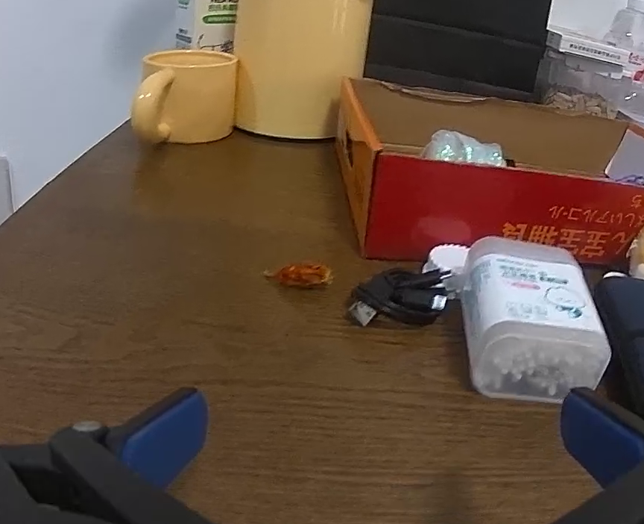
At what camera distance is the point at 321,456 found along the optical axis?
0.214m

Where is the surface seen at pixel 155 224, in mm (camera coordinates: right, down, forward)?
(-116, -26, 373)

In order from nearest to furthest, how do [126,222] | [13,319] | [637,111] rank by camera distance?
1. [13,319]
2. [126,222]
3. [637,111]

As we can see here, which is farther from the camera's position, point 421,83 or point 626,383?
point 421,83

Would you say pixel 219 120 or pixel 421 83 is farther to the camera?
pixel 421 83

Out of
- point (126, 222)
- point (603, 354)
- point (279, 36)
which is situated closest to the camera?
point (603, 354)

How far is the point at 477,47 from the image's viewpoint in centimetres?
63.3

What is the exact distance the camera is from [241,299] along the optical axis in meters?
0.305

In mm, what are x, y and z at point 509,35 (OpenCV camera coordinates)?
(226, -281, 620)

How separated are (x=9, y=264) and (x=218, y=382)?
0.559 ft

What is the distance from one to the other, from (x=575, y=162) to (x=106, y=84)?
687mm

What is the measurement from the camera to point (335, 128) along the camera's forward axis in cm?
55.5

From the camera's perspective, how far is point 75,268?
1.035 feet

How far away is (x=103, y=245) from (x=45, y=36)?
24.88 inches

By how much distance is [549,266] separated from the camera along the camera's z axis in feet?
0.897

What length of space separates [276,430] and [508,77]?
0.576 m

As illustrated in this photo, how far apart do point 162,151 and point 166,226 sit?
0.502 ft

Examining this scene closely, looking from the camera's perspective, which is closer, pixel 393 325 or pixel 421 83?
pixel 393 325

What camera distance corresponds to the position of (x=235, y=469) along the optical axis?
205mm

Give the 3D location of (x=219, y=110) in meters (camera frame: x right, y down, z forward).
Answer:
(-0.102, -0.146, 0.525)

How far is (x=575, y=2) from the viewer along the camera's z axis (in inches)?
27.18

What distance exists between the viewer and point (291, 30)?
0.502m

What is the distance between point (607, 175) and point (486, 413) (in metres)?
0.449
